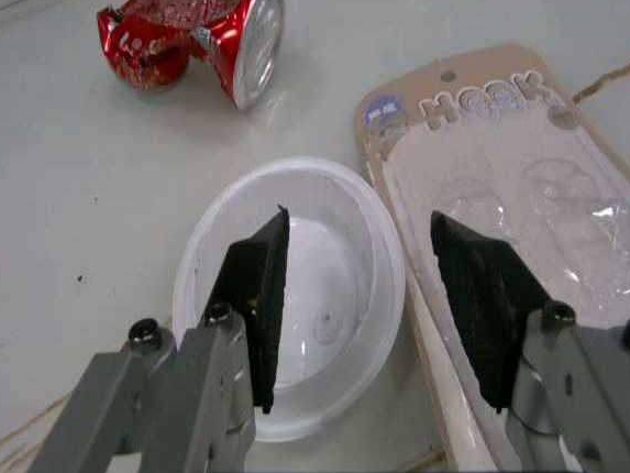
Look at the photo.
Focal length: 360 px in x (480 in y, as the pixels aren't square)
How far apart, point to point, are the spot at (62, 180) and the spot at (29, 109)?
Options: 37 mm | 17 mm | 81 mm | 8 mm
81 mm
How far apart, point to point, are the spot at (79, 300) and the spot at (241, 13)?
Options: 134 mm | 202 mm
134 mm
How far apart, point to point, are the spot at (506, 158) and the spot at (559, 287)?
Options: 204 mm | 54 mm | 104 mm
54 mm
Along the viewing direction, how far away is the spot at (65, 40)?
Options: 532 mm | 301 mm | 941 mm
301 mm
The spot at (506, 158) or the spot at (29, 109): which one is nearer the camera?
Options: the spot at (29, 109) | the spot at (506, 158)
the spot at (506, 158)
